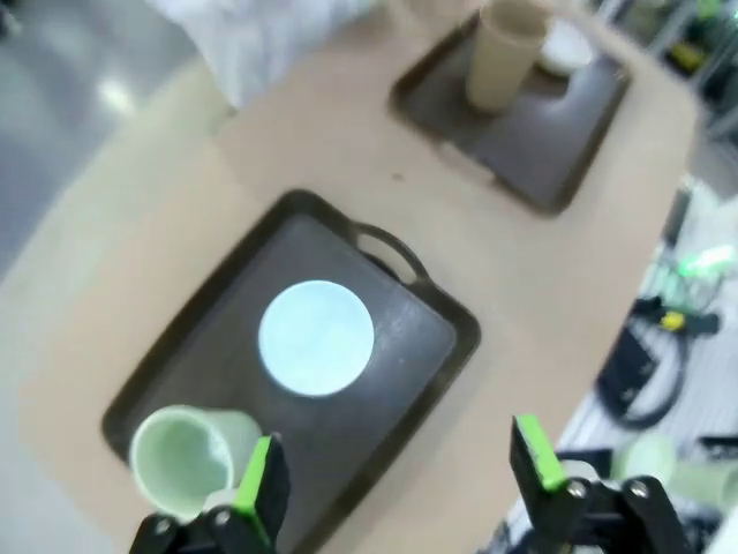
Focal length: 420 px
What's the 3D distance pixel (x=675, y=164) to pixel (x=424, y=28)? A rough figure will do.
approximately 47 centimeters
Where in the image do you see a green tumbler, and how far from the camera (in cm)? If it isn't there, say 'not visible'.
(x=186, y=461), 36 centimeters
What's the depth to pixel (x=679, y=44)? A rough figure will do.
approximately 151 centimeters
